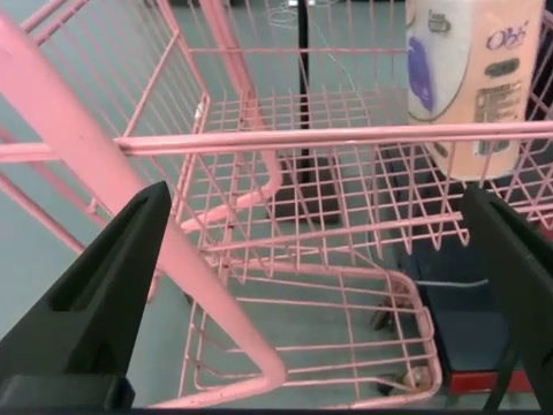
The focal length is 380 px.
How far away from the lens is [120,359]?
0.289 feet

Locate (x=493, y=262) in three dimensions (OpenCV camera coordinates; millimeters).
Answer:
(62, 16, 105)

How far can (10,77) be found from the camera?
16.7cm

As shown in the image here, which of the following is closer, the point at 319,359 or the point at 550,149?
the point at 550,149

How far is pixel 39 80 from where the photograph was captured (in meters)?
0.170

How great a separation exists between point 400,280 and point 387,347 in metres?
0.146

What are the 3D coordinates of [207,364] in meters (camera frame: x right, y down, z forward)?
(-0.137, 0.315, 0.756)

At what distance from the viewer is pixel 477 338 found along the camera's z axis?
2.464ft

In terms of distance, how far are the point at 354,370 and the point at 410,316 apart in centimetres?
17.6

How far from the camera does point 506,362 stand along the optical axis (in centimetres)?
69.2

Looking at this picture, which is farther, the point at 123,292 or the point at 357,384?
the point at 357,384

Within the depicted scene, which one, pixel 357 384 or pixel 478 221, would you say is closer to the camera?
pixel 478 221

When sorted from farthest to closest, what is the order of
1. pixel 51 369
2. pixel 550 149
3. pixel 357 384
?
pixel 357 384
pixel 550 149
pixel 51 369

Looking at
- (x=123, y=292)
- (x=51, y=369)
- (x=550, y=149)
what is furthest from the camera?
(x=550, y=149)

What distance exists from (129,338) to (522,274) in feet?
0.322

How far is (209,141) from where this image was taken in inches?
8.26

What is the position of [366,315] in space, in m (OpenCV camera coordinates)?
(0.201, 0.240, 0.830)

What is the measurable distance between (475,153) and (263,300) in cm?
58.7

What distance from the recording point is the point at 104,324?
0.082 meters

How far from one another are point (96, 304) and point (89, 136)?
0.429ft

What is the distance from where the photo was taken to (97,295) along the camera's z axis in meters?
0.083

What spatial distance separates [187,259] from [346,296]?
64.9 cm

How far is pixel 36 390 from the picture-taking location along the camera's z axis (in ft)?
0.208
